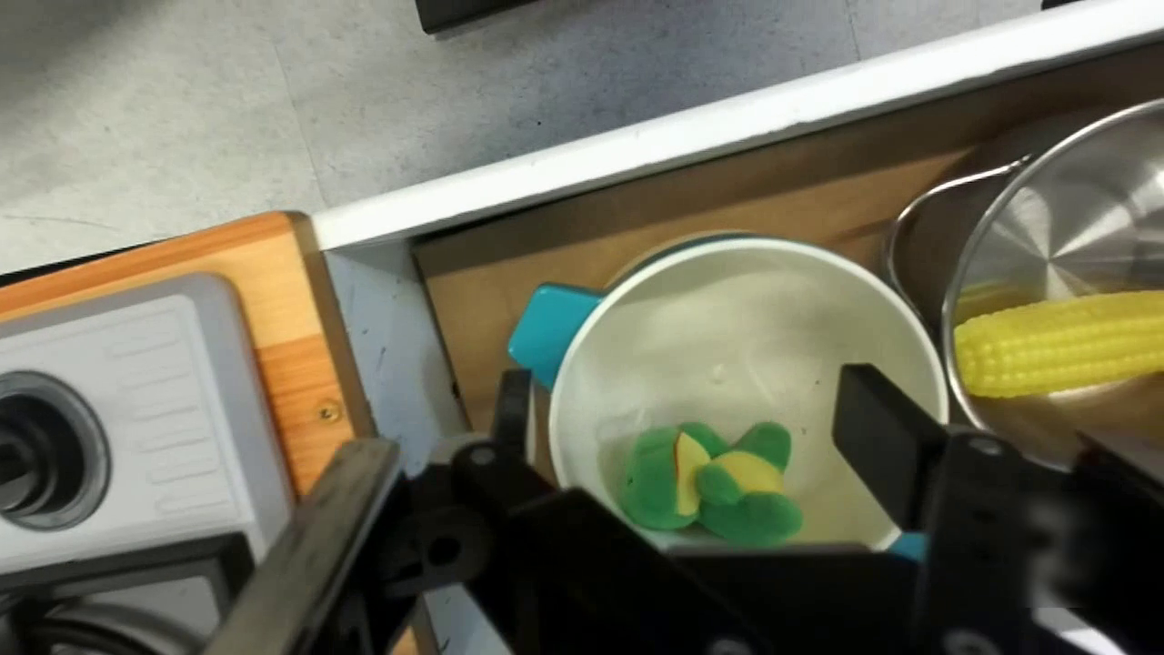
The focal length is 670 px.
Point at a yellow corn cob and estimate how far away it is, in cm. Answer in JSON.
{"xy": [1063, 346], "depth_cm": 22.6}
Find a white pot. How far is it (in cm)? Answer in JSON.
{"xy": [728, 318], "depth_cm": 24.5}
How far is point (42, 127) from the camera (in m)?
0.829
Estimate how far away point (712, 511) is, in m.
0.232
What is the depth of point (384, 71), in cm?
75.5
